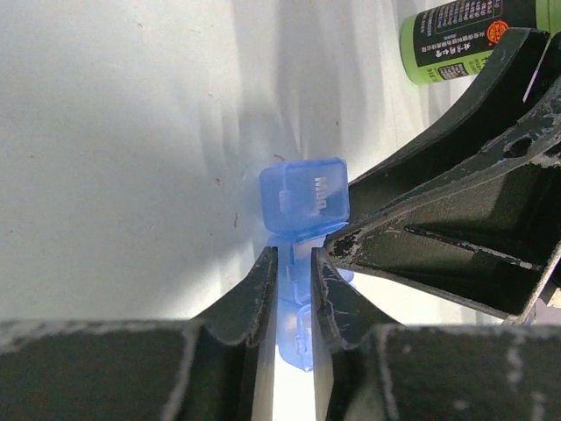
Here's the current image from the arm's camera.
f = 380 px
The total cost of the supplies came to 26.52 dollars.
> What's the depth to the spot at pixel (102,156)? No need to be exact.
Approx. 4 inches
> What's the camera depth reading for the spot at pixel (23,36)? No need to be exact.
Approx. 4 inches
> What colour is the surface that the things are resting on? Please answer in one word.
White
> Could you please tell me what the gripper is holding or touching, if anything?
The gripper's black fingers appear to be holding or touching a translucent blue plastic item.
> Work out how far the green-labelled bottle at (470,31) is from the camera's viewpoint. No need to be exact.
Approx. 9 inches
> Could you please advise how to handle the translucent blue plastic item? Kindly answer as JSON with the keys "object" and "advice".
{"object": "translucent blue plastic item", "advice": "Grip it gently but firmly, and avoid squeezing hard enough to crack or bend the plastic."}
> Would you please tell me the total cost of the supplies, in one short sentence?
The total cost of the supplies was 26.52 dollars.
